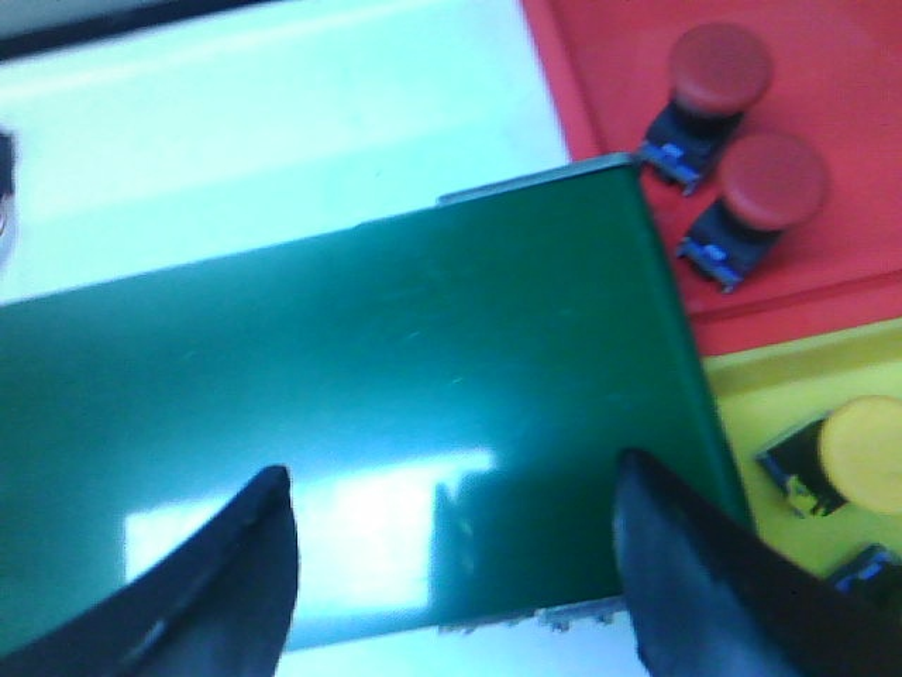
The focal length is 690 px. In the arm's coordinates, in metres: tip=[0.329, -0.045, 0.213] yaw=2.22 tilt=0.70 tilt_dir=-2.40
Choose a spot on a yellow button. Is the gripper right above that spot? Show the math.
Yellow button: at (860, 444)
Going straight down, the gripper lands at: (494, 538)
Offset right in the picture ~ 0.118 m
Offset up in the picture ~ 0.027 m
Picture right, in the arm's axes = (cos(yaw), sin(yaw)) = (cos(2.22), sin(2.22)) = (-0.605, 0.797)
Picture up, in the arm's axes = (-sin(yaw), cos(yaw)) = (-0.797, -0.605)
Move = offset right * picture right + offset up * picture up = 0.118 * (-0.605, 0.797) + 0.027 * (-0.797, -0.605) = (-0.093, 0.078) m
Target = tip + move = (0.329, -0.045) + (-0.093, 0.078) = (0.236, 0.033) m
Length of the move = sqrt((-0.093)**2 + 0.078**2) = 0.121 m
Lined up (within 0.02 m)? 0.121 >= 0.02, so no
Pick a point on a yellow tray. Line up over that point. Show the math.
Yellow tray: at (771, 388)
Going straight down, the gripper lands at: (494, 538)
Offset right in the picture ~ 0.120 m
Offset up in the picture ~ 0.062 m
Picture right, in the arm's axes = (cos(yaw), sin(yaw)) = (cos(2.22), sin(2.22)) = (-0.605, 0.797)
Picture up, in the arm's axes = (-sin(yaw), cos(yaw)) = (-0.797, -0.605)
Move = offset right * picture right + offset up * picture up = 0.120 * (-0.605, 0.797) + 0.062 * (-0.797, -0.605) = (-0.122, 0.058) m
Target = tip + move = (0.329, -0.045) + (-0.122, 0.058) = (0.207, 0.013) m
Length of the move = sqrt((-0.122)**2 + 0.058**2) = 0.135 m
Already lined up (within 0.02 m)? 0.135 >= 0.02, so no
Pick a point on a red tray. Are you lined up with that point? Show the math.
Red tray: at (832, 275)
Going straight down, the gripper lands at: (494, 538)
Offset right in the picture ~ 0.152 m
Offset up in the picture ~ 0.111 m
Picture right, in the arm's axes = (cos(yaw), sin(yaw)) = (cos(2.22), sin(2.22)) = (-0.605, 0.797)
Picture up, in the arm's axes = (-sin(yaw), cos(yaw)) = (-0.797, -0.605)
Move = offset right * picture right + offset up * picture up = 0.152 * (-0.605, 0.797) + 0.111 * (-0.797, -0.605) = (-0.180, 0.054) m
Target = tip + move = (0.329, -0.045) + (-0.180, 0.054) = (0.149, 0.009) m
Length of the move = sqrt((-0.180)**2 + 0.054**2) = 0.188 m
Lined up (within 0.02 m)? 0.188 >= 0.02, so no
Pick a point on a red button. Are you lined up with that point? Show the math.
Red button: at (722, 69)
Going straight down, the gripper lands at: (494, 538)
Offset right in the picture ~ 0.092 m
Offset up in the picture ~ 0.166 m
Picture right, in the arm's axes = (cos(yaw), sin(yaw)) = (cos(2.22), sin(2.22)) = (-0.605, 0.797)
Picture up, in the arm's axes = (-sin(yaw), cos(yaw)) = (-0.797, -0.605)
Move = offset right * picture right + offset up * picture up = 0.092 * (-0.605, 0.797) + 0.166 * (-0.797, -0.605) = (-0.188, -0.027) m
Target = tip + move = (0.329, -0.045) + (-0.188, -0.027) = (0.141, -0.072) m
Length of the move = sqrt((-0.188)**2 + (-0.027)**2) = 0.190 m
Lined up (within 0.02 m)? 0.190 >= 0.02, so no
